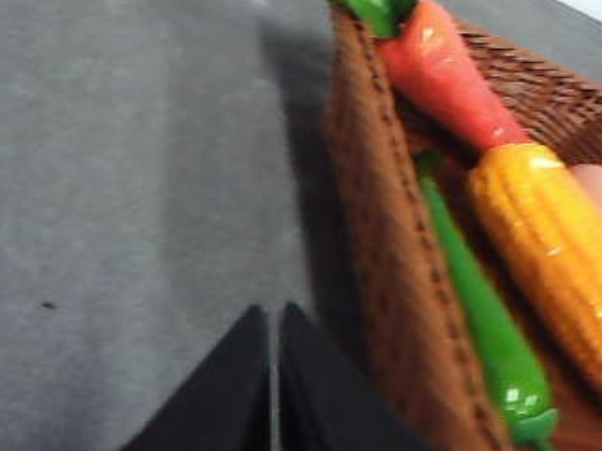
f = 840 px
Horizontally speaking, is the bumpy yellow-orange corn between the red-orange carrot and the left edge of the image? no
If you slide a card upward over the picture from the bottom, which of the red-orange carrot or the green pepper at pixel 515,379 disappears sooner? the green pepper
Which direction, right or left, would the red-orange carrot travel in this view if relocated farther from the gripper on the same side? right
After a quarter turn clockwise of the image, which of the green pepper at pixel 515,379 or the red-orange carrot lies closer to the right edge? the red-orange carrot
